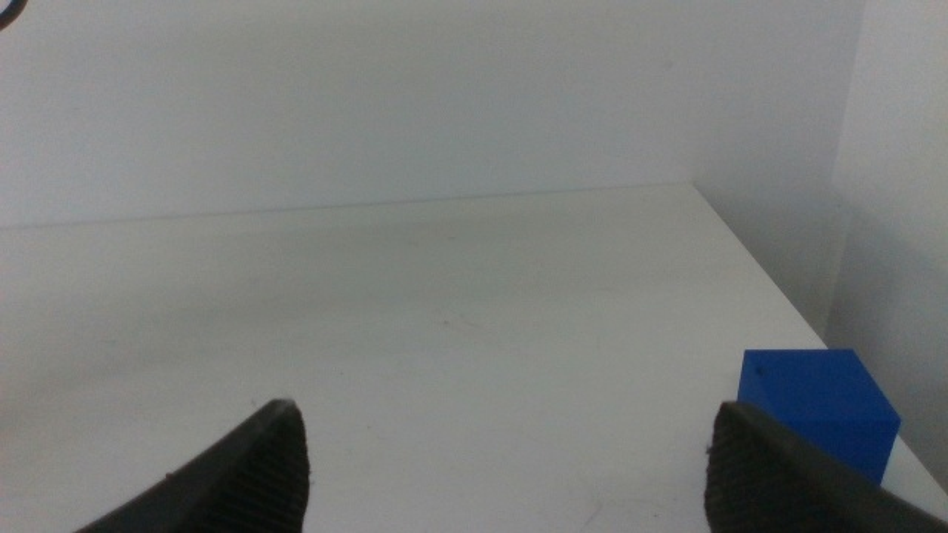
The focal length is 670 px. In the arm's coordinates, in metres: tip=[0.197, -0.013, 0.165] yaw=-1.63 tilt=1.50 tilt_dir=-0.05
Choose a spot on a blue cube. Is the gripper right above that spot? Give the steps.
Blue cube: at (821, 409)
Spot straight below the gripper: below the picture
Gap right in the picture ≈ 0.132 m
Gap up in the picture ≈ 0.138 m
Picture right, in the arm's axes = (cos(yaw), sin(yaw)) = (cos(-1.63), sin(-1.63)) = (-0.059, -0.998)
Picture up, in the arm's axes = (-sin(yaw), cos(yaw)) = (0.998, -0.059)
Move = gap right × picture right + gap up × picture up = 0.132 × (-0.059, -0.998) + 0.138 × (0.998, -0.059) = (0.130, -0.140) m
Goal = tip + move = (0.197, -0.013) + (0.130, -0.140) = (0.327, -0.153) m
Length of the move = √(0.130² + (-0.140)²) = 0.191 m
Lined up (within 0.02 m)? 0.191 ≥ 0.02, so no
